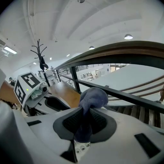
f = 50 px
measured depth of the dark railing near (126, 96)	7 in
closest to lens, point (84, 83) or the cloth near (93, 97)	The cloth near (93, 97)
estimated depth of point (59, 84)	29 in
